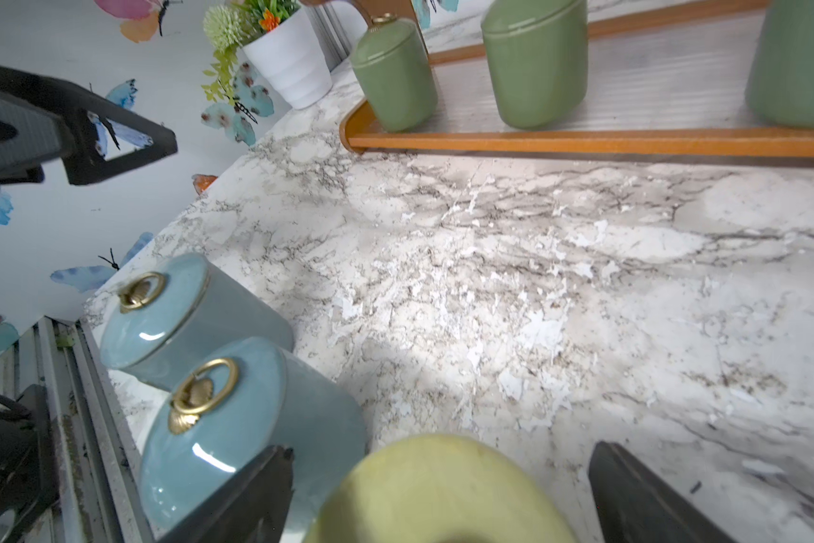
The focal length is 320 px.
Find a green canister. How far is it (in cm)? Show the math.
Location: (391, 68)
Opposite edges: (360, 84), (428, 61)
Size in the image = sqrt((428 - 360)^2 + (84 - 61)^2) = 72 px
Physical size ≈ 7.2 cm
Depth = focal length * physical size / size in the image = 320 * 7.2 / 72 = 32.0 cm
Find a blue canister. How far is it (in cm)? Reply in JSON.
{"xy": [185, 309], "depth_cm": 18.6}
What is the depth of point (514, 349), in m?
0.19
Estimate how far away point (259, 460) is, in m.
0.09
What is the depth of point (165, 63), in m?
0.54
